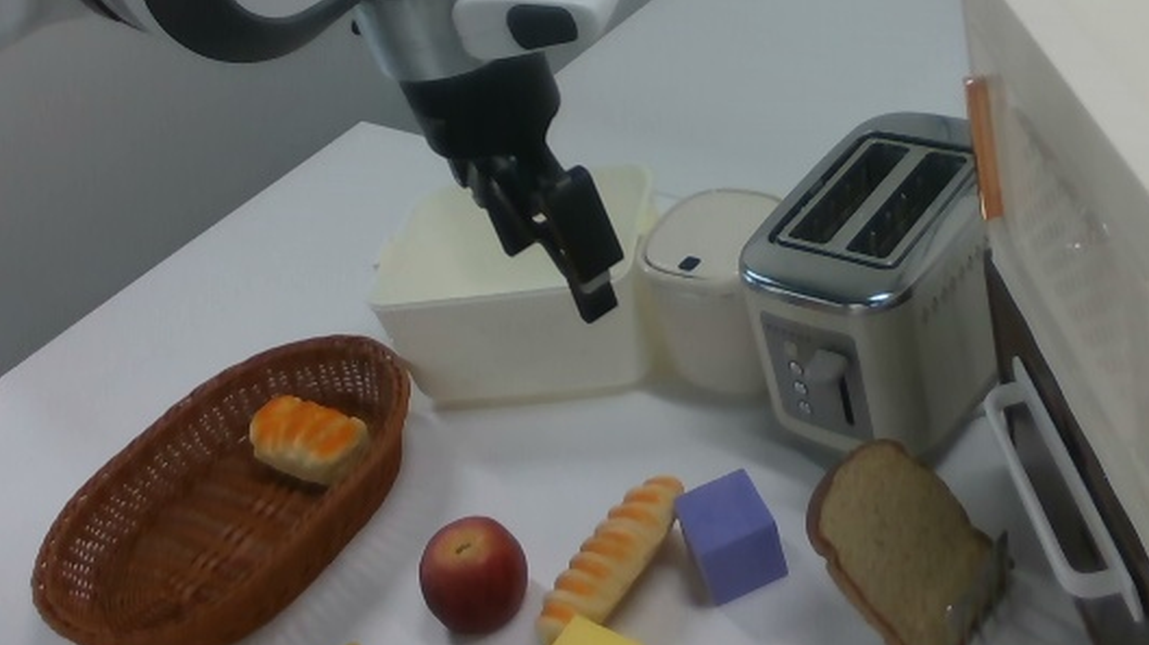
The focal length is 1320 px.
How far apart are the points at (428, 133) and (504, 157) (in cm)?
4.1
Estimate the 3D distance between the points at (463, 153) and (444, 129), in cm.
1.6
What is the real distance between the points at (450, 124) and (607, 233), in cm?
9.6
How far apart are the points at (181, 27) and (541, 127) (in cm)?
19.4
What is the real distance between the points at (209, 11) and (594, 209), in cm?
21.7
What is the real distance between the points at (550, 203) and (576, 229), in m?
0.02
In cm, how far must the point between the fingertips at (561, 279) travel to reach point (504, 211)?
5.3
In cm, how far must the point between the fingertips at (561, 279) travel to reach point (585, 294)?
5.7
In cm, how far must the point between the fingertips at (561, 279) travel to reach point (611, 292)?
6.0
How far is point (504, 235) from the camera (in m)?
0.78
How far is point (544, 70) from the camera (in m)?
0.67
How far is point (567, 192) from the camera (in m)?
0.66
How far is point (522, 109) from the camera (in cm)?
65.9
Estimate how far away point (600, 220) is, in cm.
67.1
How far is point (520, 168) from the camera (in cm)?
67.3
